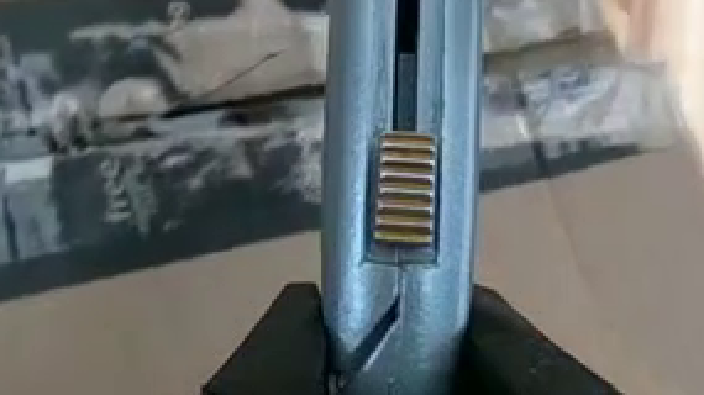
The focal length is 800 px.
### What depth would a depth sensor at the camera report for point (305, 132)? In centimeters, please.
about 22.3cm

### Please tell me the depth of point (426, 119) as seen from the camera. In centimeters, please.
about 9.4cm

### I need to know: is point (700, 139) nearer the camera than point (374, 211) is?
no

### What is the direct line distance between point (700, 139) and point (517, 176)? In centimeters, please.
about 25.9cm

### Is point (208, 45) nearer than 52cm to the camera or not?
yes

